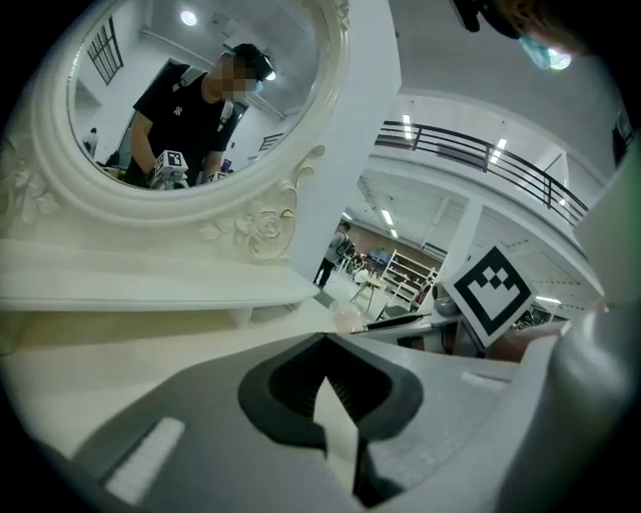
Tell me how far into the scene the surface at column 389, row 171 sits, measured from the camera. 7.0 ft
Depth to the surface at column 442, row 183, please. 5.7 ft
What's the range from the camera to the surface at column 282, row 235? 1.2 ft
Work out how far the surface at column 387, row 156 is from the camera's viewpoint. 6.9 ft
